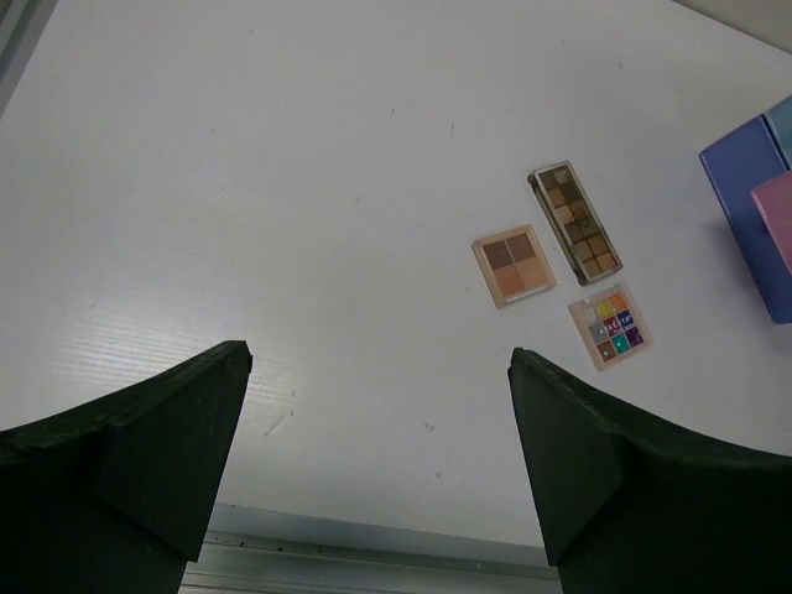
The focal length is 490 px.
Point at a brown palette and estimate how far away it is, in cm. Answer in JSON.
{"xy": [510, 256], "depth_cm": 46.9}
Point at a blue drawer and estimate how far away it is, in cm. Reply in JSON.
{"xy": [744, 160], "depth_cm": 54.9}
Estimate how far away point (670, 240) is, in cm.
53.8
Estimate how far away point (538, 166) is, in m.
0.51
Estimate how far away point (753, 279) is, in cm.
56.1
